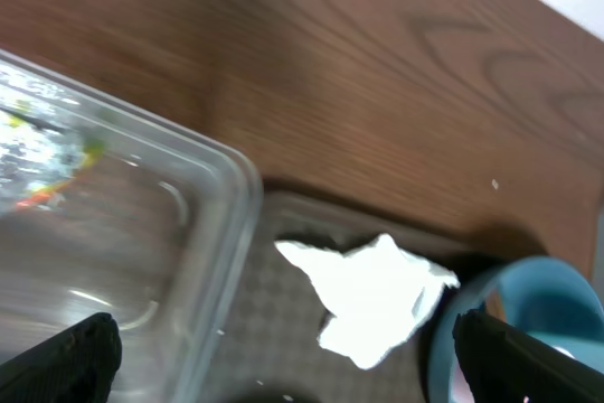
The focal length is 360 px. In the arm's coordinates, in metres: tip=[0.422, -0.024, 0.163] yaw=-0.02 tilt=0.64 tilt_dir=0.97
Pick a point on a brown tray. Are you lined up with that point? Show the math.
Brown tray: at (271, 362)
Spot straight below the gripper: (189, 265)
Offset right in the picture ≈ 0.061 m
Offset up in the picture ≈ -0.073 m
Picture right, in the arm's axes = (cos(yaw), sin(yaw)) = (cos(-0.02), sin(-0.02)) = (1.000, -0.020)
Picture up, in the arm's axes = (-sin(yaw), cos(yaw)) = (0.020, 1.000)
Move = offset right · picture right + offset up · picture up = 0.061 · (1.000, -0.020) + (-0.073) · (0.020, 1.000) = (0.060, -0.074) m
New position = tip + move = (0.422, -0.024) + (0.060, -0.074) = (0.482, -0.098) m
Length of the move = √(0.060² + (-0.074)²) = 0.095 m
Lined up (within 0.02 m)? 0.095 ≥ 0.02, so no
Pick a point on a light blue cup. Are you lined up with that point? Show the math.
Light blue cup: at (548, 298)
Spot straight below the gripper: (189, 265)
Offset right in the picture ≈ 0.335 m
Offset up in the picture ≈ -0.037 m
Picture right, in the arm's axes = (cos(yaw), sin(yaw)) = (cos(-0.02), sin(-0.02)) = (1.000, -0.020)
Picture up, in the arm's axes = (-sin(yaw), cos(yaw)) = (0.020, 1.000)
Move = offset right · picture right + offset up · picture up = 0.335 · (1.000, -0.020) + (-0.037) · (0.020, 1.000) = (0.334, -0.044) m
New position = tip + move = (0.422, -0.024) + (0.334, -0.044) = (0.756, -0.068) m
Length of the move = √(0.334² + (-0.044)²) = 0.337 m
Lined up (within 0.02 m)? 0.337 ≥ 0.02, so no
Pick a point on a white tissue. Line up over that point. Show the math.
White tissue: at (377, 283)
Spot straight below the gripper: (189, 265)
Offset right in the picture ≈ 0.142 m
Offset up in the picture ≈ -0.016 m
Picture right, in the arm's axes = (cos(yaw), sin(yaw)) = (cos(-0.02), sin(-0.02)) = (1.000, -0.020)
Picture up, in the arm's axes = (-sin(yaw), cos(yaw)) = (0.020, 1.000)
Move = offset right · picture right + offset up · picture up = 0.142 · (1.000, -0.020) + (-0.016) · (0.020, 1.000) = (0.142, -0.019) m
New position = tip + move = (0.422, -0.024) + (0.142, -0.019) = (0.564, -0.043) m
Length of the move = √(0.142² + (-0.019)²) = 0.143 m
Lined up before moving (within 0.02 m)? 0.143 ≥ 0.02, so no
